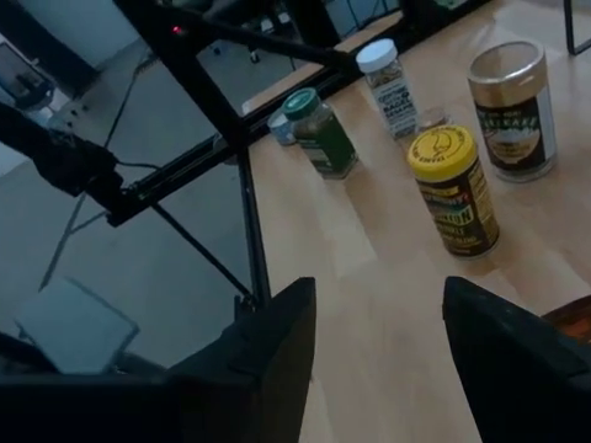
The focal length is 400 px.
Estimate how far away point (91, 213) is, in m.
3.038
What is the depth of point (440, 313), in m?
0.324
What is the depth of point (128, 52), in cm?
528.0
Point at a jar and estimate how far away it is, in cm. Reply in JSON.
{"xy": [318, 131], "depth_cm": 45.3}
